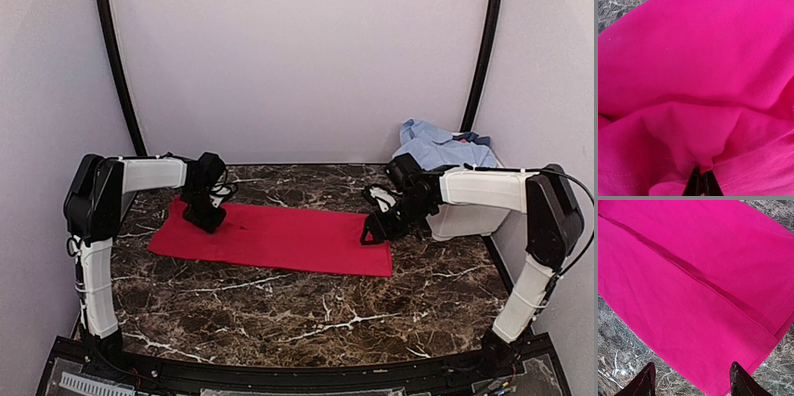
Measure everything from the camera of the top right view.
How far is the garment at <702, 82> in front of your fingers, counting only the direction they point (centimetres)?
1.7 cm.
